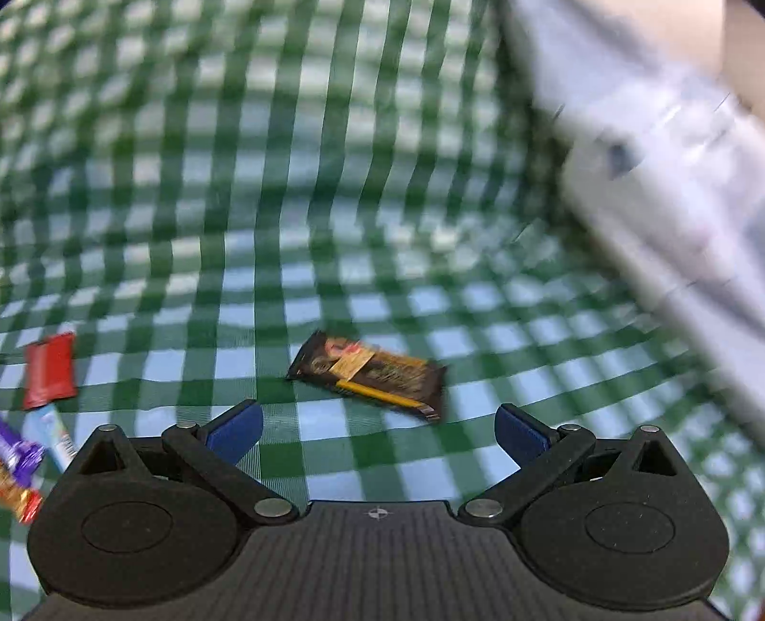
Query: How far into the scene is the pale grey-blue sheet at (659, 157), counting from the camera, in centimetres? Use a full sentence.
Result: Along the camera's viewing axis, the pale grey-blue sheet at (659, 157) is 32.3 centimetres out.
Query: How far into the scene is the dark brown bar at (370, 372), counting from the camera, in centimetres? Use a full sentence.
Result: Along the camera's viewing axis, the dark brown bar at (370, 372) is 25.0 centimetres out.
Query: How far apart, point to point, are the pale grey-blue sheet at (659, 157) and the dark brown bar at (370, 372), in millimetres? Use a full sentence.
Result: In the real scene, the pale grey-blue sheet at (659, 157) and the dark brown bar at (370, 372) are separated by 453 millimetres, point to point.
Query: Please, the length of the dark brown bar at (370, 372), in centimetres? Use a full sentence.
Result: The actual length of the dark brown bar at (370, 372) is close to 11.2 centimetres.
